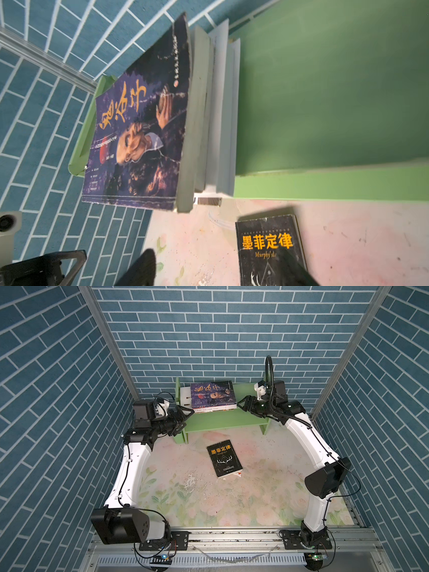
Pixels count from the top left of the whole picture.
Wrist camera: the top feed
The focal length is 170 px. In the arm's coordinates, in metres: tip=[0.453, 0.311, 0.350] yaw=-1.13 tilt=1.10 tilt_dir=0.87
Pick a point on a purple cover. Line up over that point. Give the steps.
Purple cover: at (143, 136)
Where the gripper would land: (320, 252)
Offset right in the picture ~ -0.066 m
Offset up in the picture ~ 0.093 m
Picture right, in the arm's axes = (cos(yaw), sin(yaw)) = (cos(-1.13), sin(-1.13)) = (0.427, -0.904)
Picture up, in the arm's axes = (-sin(yaw), cos(yaw)) = (0.904, 0.427)
Move = offset right * picture right + offset up * picture up = -0.066 * (0.427, -0.904) + 0.093 * (0.904, 0.427) = (0.056, 0.099) m
Target = tip + move = (0.453, 0.311) + (0.056, 0.099) = (0.509, 0.410) m
Length of the move = sqrt(0.056**2 + 0.099**2) = 0.114 m
Lined up before moving (within 0.02 m)? 0.114 >= 0.02, so no
